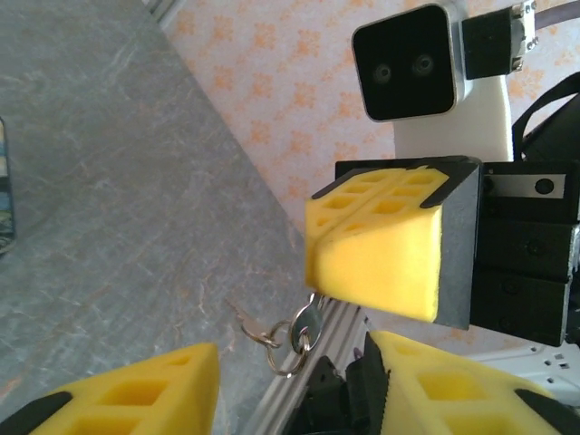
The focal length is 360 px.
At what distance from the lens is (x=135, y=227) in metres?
0.43

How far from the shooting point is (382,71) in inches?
6.02

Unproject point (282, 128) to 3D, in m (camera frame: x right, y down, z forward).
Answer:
(-0.007, -0.187, 0.739)

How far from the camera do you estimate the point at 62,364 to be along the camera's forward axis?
301 mm

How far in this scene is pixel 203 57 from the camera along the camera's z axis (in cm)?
76.5

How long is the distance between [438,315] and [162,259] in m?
0.39

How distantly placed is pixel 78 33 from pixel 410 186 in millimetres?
599

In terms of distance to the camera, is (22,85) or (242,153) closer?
(22,85)

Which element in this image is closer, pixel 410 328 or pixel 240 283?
pixel 240 283

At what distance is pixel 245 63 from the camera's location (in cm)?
73.3

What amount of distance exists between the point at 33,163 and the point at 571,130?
1.482ft

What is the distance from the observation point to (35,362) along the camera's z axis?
0.29 meters

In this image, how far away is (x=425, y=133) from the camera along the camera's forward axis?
16.6 centimetres

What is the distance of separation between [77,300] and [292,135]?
0.51 m

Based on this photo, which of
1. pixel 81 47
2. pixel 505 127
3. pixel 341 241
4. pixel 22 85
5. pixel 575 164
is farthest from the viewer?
pixel 81 47

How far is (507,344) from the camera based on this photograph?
2.208 ft

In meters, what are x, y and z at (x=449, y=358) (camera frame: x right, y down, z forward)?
(0.035, 0.030, 0.075)

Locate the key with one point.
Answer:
[308, 322]
